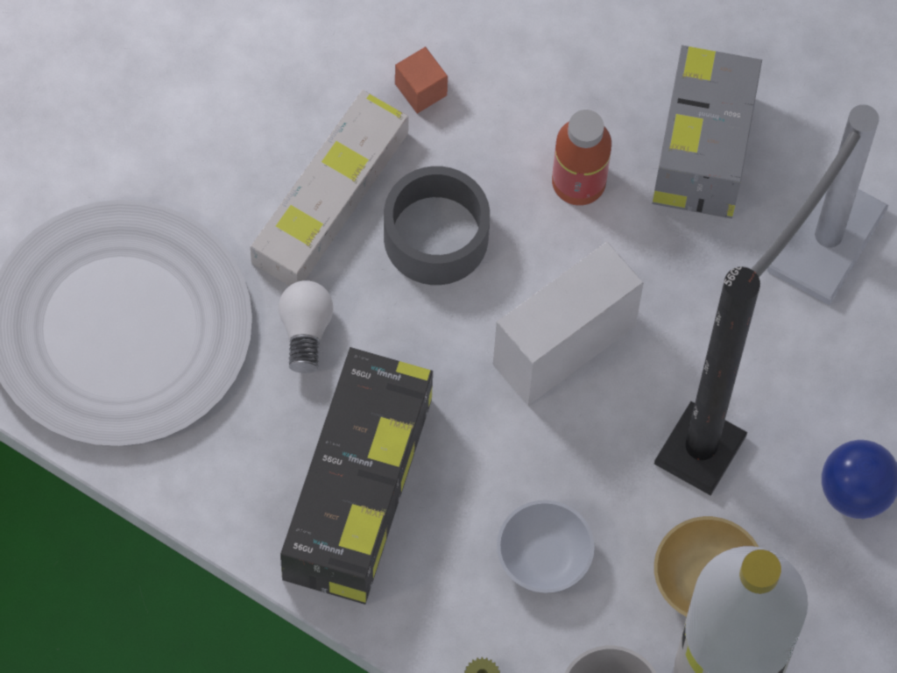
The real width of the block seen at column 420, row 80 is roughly 4 cm.
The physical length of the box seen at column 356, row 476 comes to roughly 20 cm.
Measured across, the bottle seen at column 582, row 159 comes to 5 cm.
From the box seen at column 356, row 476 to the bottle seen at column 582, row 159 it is 34 cm.
